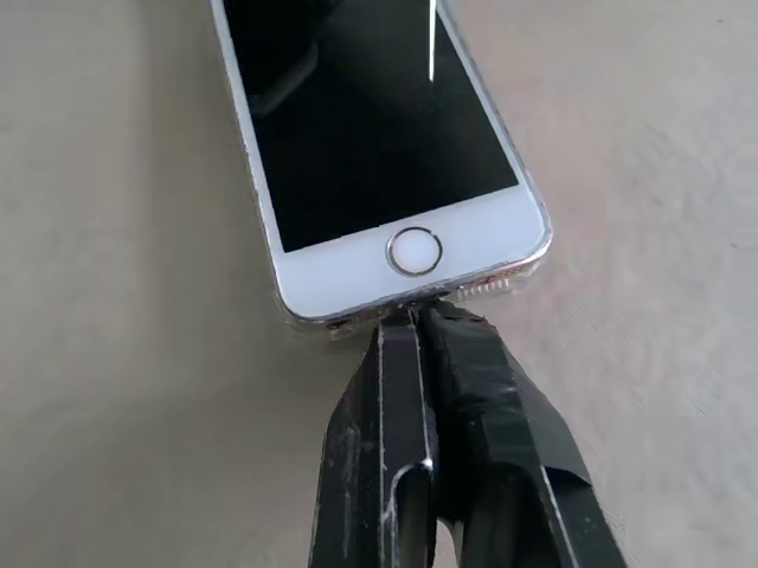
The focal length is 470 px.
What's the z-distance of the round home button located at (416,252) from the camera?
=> It's 3.7 inches away.
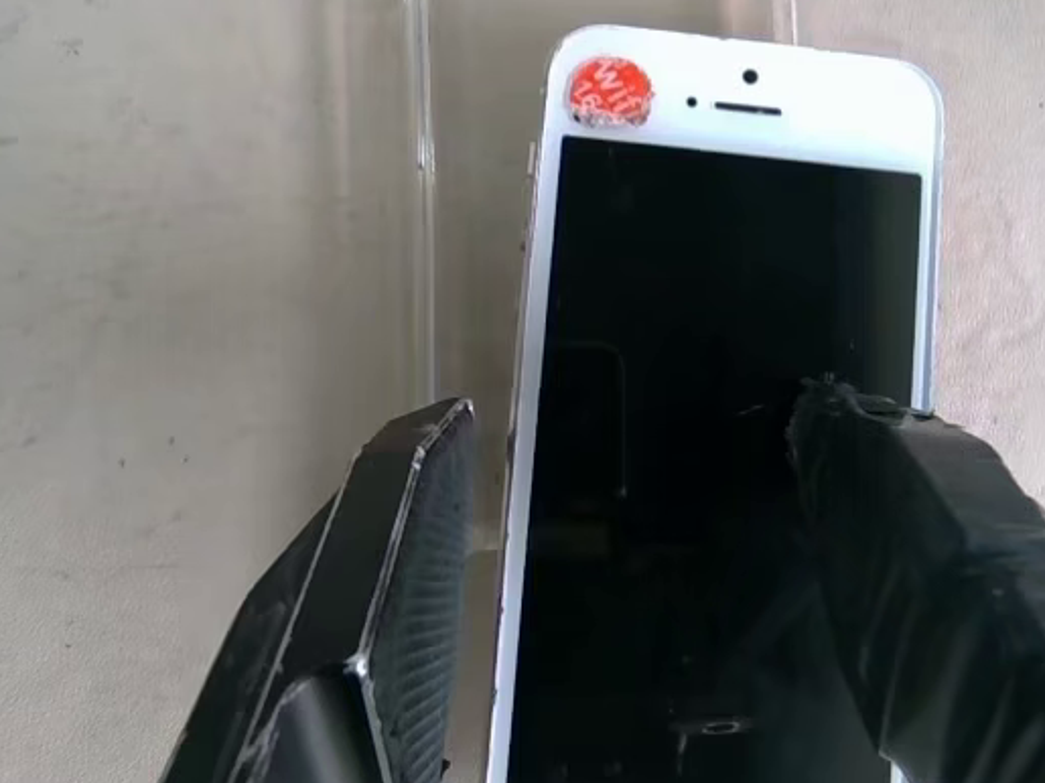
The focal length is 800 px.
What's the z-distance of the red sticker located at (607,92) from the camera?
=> It's 4.1 inches away.
